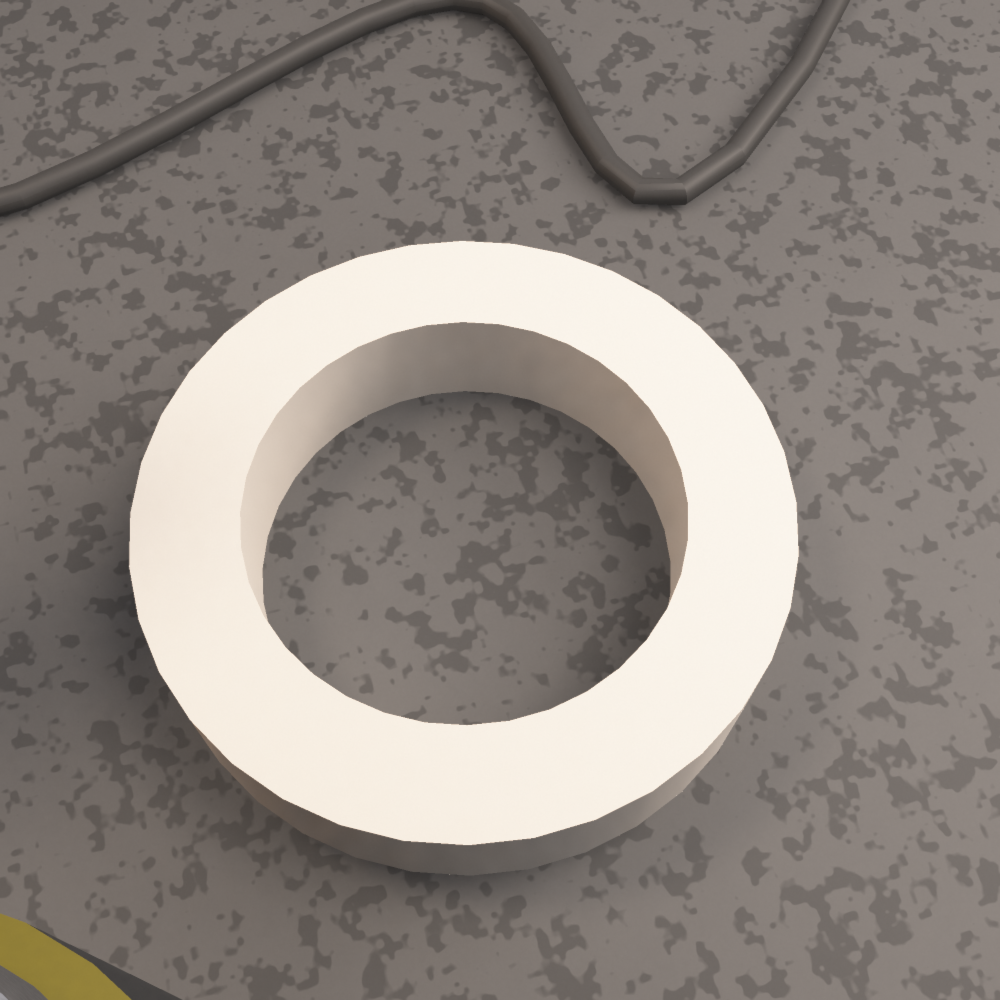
Prompt: depth from camera for the surface at (532, 702)
Report lengths in millimetres. Number only.
Response: 228

Prompt: Which is further into the scene, the surface at (288, 630) or the surface at (508, 73)?
Response: surface at (508, 73)

Prompt: Give the depth of the surface at (251, 292) relative to the camera. Report lengths in millimetres. Number only.
Response: 267

